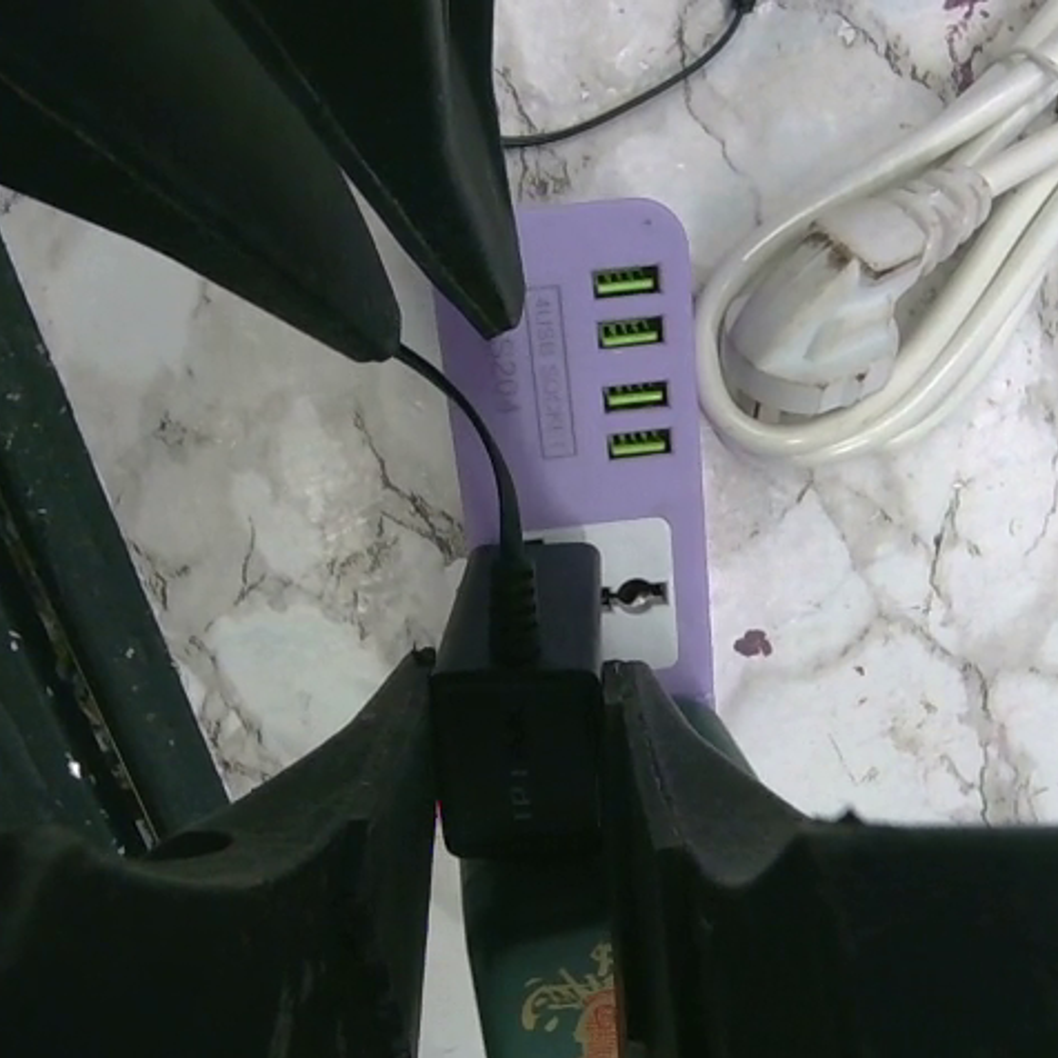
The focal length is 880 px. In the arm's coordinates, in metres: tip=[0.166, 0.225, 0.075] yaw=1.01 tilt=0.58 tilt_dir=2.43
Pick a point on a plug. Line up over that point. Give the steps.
Plug: pixel (516, 779)
Where the gripper would land: (544, 653)
Error right in the image ≈ -0.006 m
Error up in the image ≈ -0.012 m
Image right, in the arm's axes = (cos(yaw), sin(yaw)) = (cos(1.01), sin(1.01)) = (0.532, 0.847)
Image up, in the arm's axes = (-sin(yaw), cos(yaw)) = (-0.847, 0.532)
Move = error right × image right + error up × image up = -0.006 × (0.532, 0.847) + (-0.012) × (-0.847, 0.532) = (0.007, -0.011) m
Goal = tip + move = (0.166, 0.225) + (0.007, -0.011) = (0.173, 0.214) m
Distance to move = √(0.007² + (-0.011)²) = 0.013 m
Lined up already (within 0.02 m)? 0.013 < 0.02, so yes
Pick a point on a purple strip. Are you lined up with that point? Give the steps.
Purple strip: pixel (572, 247)
Where the gripper would land: (544, 653)
Error right in the image ≈ 0.008 m
Error up in the image ≈ 0.066 m
Image right, in the arm's axes = (cos(yaw), sin(yaw)) = (cos(1.01), sin(1.01)) = (0.532, 0.847)
Image up, in the arm's axes = (-sin(yaw), cos(yaw)) = (-0.847, 0.532)
Move = error right × image right + error up × image up = 0.008 × (0.532, 0.847) + 0.066 × (-0.847, 0.532) = (-0.052, 0.042) m
Goal = tip + move = (0.166, 0.225) + (-0.052, 0.042) = (0.114, 0.267) m
Distance to move = √((-0.052)² + 0.042²) = 0.067 m
Lined up (within 0.02 m)? 0.067 ≥ 0.02, so no
